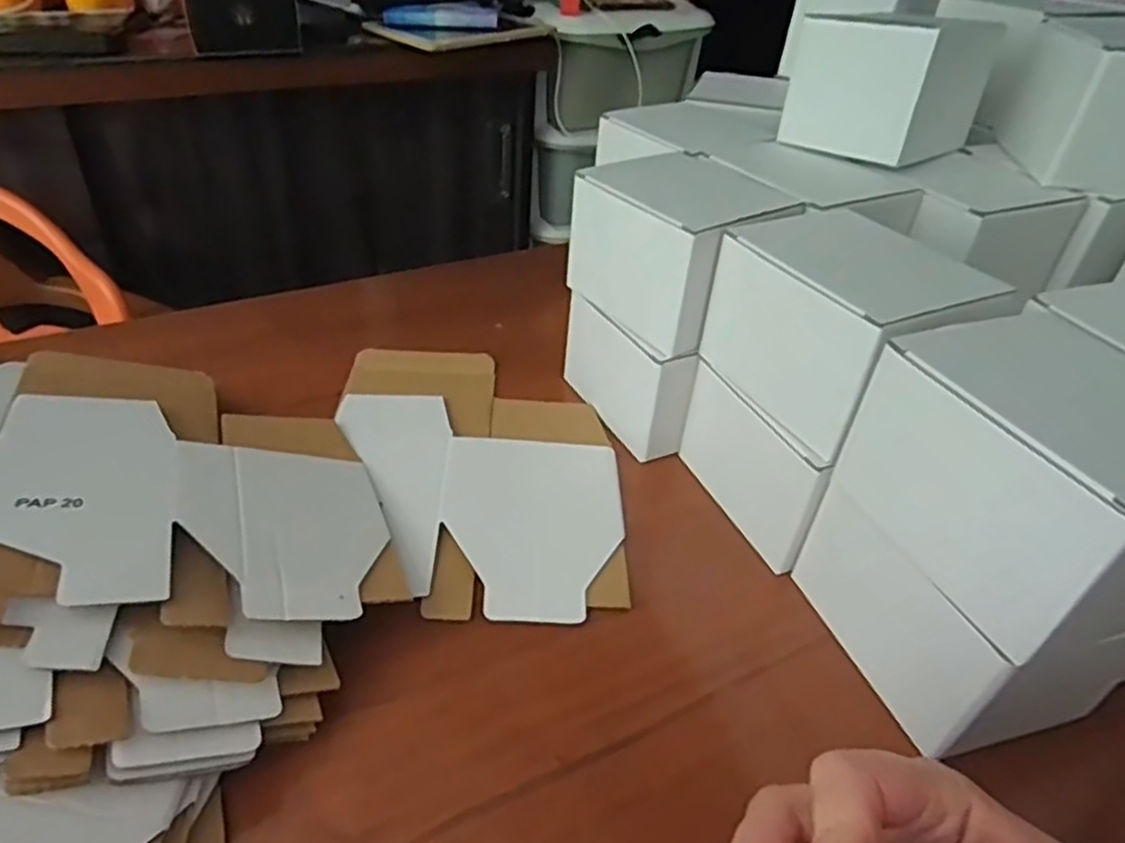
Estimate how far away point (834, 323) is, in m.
0.348
